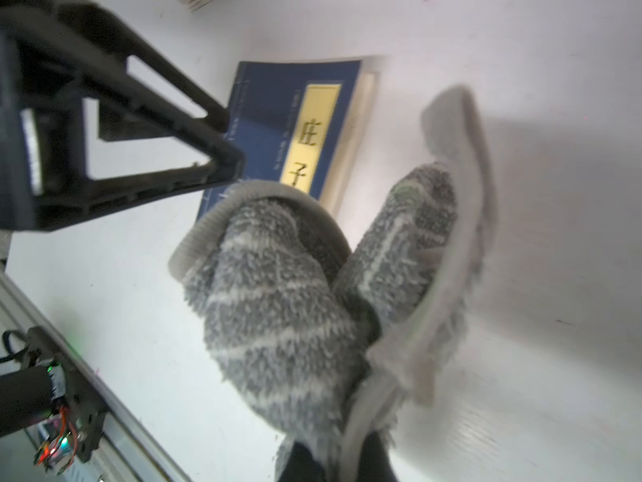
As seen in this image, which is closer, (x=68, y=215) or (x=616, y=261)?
(x=68, y=215)

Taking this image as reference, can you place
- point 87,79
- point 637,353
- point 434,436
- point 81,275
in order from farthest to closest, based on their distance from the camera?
1. point 81,275
2. point 434,436
3. point 637,353
4. point 87,79

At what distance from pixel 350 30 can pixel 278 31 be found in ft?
0.212

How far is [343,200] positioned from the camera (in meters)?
0.191

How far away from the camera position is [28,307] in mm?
408

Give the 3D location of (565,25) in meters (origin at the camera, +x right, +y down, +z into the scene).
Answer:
(0.131, -0.107, 0.139)

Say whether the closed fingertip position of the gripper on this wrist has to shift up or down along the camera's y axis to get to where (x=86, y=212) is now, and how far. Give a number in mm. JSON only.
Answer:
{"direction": "up", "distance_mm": 60}

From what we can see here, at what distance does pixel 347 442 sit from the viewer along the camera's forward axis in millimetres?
64

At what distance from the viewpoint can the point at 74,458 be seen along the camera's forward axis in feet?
1.081

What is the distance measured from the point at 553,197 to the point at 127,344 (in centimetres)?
38.9

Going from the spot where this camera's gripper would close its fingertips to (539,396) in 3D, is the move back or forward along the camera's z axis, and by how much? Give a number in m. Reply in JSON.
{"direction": "forward", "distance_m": 0.044}

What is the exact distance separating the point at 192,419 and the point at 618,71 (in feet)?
1.225

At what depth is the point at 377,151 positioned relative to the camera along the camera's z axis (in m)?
0.181

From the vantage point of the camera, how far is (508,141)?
0.148 meters

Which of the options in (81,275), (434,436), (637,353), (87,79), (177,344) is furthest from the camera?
(81,275)

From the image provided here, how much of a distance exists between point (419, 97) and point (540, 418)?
0.184 m

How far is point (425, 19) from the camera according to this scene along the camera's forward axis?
0.170 metres

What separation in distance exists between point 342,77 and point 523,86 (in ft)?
0.368

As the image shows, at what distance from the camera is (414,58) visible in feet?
0.563

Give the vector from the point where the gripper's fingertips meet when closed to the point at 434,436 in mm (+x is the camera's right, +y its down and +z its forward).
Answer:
(65, 60, 66)

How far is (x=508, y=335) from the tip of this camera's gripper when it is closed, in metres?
0.112

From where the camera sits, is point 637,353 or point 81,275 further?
point 81,275

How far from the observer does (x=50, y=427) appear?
0.321 meters

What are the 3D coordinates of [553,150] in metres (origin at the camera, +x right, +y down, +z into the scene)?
(0.125, -0.045, 0.139)

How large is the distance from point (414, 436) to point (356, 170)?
164 mm

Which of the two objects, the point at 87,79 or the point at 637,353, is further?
the point at 637,353

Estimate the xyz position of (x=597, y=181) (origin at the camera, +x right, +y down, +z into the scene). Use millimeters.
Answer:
(141, -28, 131)
